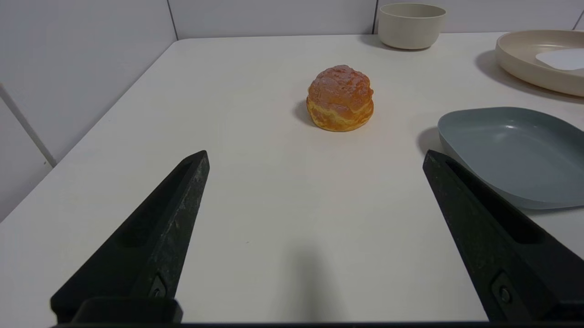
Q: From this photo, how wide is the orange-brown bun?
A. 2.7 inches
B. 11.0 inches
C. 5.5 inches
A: A
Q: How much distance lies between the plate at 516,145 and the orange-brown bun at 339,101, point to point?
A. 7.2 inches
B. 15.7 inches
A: A
